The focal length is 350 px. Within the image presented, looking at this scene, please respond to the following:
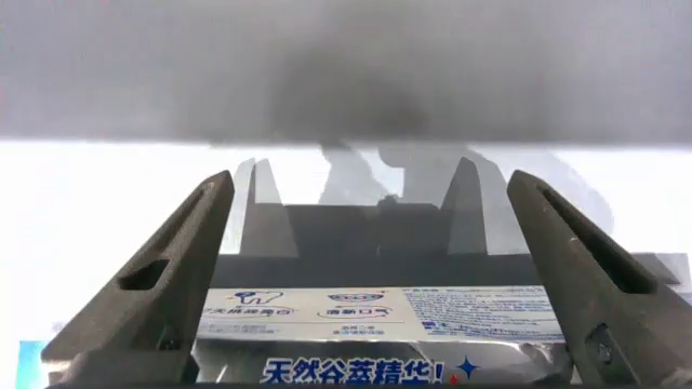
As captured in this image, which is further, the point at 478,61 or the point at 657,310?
the point at 478,61

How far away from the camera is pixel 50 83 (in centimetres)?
16.0

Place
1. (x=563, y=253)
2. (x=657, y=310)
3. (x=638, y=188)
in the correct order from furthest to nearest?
(x=638, y=188) → (x=563, y=253) → (x=657, y=310)

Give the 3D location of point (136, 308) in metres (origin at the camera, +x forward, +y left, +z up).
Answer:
(0.070, 0.041, -0.021)

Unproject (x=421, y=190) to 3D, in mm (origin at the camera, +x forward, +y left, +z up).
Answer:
(147, -31, 4)

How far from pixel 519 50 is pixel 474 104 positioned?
0.032 m

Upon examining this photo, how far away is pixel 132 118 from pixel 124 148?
0.014m

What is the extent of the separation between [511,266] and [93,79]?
199mm

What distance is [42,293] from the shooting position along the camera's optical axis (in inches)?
5.90

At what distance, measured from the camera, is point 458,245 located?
0.476 feet

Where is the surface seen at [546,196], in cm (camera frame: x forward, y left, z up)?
(10.7, -6.0, 0.1)

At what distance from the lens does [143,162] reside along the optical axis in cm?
15.3

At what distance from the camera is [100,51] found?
161 mm

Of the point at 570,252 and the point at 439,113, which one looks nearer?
the point at 570,252

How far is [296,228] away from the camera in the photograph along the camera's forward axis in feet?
0.487

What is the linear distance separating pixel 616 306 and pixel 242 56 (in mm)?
157

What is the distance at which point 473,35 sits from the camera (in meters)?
0.155

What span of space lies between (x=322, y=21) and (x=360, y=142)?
5.8 centimetres

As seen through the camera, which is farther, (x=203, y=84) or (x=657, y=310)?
(x=203, y=84)

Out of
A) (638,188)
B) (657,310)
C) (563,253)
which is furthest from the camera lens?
(638,188)

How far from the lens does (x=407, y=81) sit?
0.153 metres

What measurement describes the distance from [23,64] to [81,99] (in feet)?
0.111

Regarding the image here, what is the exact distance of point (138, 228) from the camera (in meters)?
0.150
